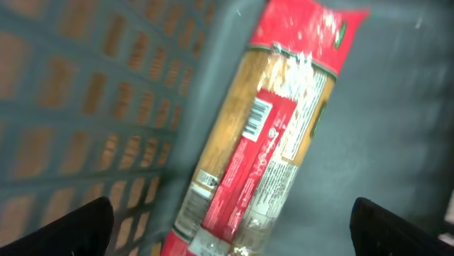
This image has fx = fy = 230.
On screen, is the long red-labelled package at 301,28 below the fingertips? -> no
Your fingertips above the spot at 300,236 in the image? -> yes
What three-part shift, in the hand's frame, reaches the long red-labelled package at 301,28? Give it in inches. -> 2 inches right, 2 inches up, 5 inches forward
